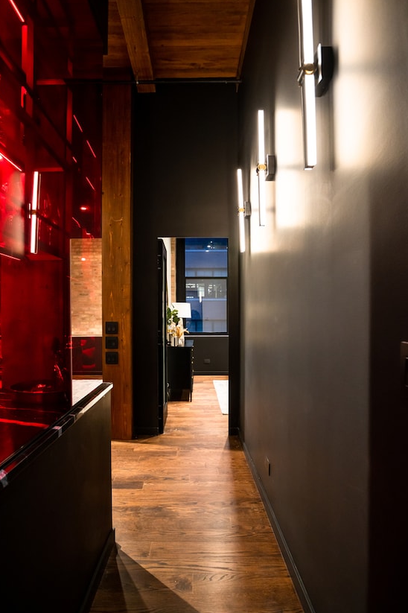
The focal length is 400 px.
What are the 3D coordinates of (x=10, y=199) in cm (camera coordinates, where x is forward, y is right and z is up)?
(148, -70, 38)

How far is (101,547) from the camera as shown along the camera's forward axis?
6.86ft

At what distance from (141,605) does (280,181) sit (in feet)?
7.67

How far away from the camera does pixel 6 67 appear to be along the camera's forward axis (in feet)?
4.70

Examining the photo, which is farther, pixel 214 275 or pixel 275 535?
pixel 214 275

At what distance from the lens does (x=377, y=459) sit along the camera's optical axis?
112cm

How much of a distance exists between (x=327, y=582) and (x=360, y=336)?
3.30ft

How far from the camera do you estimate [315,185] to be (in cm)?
172

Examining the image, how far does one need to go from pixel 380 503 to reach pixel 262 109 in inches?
108

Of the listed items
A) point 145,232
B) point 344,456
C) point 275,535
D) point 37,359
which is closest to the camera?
point 344,456

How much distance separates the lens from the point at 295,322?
6.63 ft

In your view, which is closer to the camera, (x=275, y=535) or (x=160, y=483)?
(x=275, y=535)

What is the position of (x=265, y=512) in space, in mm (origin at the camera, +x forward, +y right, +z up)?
(2683, 424, -1422)

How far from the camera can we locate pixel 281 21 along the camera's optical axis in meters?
2.41

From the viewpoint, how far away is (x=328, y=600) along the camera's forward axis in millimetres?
1472

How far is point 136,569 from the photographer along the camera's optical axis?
2090 mm

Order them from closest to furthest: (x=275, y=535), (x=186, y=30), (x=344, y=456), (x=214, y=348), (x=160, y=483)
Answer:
1. (x=344, y=456)
2. (x=275, y=535)
3. (x=160, y=483)
4. (x=186, y=30)
5. (x=214, y=348)

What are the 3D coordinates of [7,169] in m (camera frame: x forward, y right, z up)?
(1.48, -0.71, 0.49)

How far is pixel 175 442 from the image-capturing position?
4195 mm

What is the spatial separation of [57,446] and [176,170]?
3.79 metres

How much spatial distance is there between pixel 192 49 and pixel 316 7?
290cm

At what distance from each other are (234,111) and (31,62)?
11.5ft
